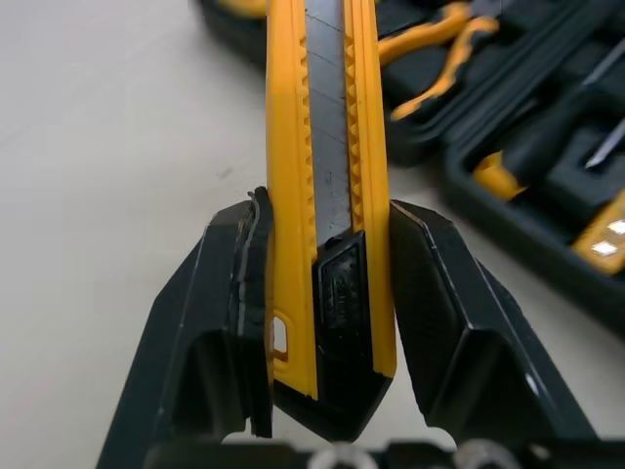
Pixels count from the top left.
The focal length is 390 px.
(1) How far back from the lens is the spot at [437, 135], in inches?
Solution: ~7.9 in.
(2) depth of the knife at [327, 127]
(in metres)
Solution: ~0.099 m.
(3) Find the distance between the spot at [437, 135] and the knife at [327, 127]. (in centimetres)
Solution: ~12.0 cm.
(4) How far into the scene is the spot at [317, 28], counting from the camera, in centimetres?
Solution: ~10.3 cm.
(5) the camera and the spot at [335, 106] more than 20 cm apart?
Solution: Nope.
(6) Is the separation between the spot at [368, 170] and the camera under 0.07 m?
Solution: Nope.
